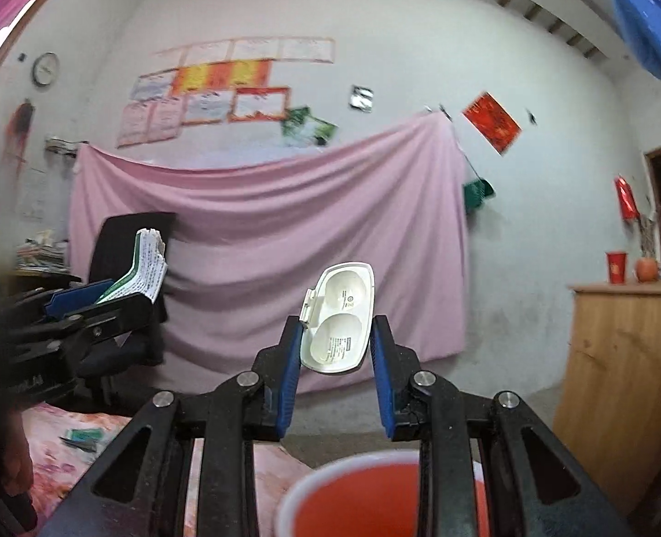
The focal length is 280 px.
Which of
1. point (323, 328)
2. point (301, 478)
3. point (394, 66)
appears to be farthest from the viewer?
point (394, 66)

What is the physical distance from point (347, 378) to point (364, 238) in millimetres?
572

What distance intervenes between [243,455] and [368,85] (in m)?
1.49

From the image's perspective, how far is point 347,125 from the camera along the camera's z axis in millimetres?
1163

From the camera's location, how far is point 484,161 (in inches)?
48.41

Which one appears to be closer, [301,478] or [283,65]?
[301,478]

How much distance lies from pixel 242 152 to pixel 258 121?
0.565 ft

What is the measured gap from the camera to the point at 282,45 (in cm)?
114.7

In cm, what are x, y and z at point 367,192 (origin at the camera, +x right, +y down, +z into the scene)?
(15.1, -31.0, 111.9)

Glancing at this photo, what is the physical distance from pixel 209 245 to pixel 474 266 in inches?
46.33

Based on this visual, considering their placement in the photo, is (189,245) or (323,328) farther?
(189,245)

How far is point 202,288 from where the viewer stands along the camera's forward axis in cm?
101.8

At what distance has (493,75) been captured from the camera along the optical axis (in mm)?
1272

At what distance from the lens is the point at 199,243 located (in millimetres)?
1052

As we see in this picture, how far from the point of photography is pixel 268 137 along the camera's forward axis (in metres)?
1.13

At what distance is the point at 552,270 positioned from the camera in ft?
4.13

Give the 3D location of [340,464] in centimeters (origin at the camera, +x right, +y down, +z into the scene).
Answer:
(1.3, 27.6, 32.6)
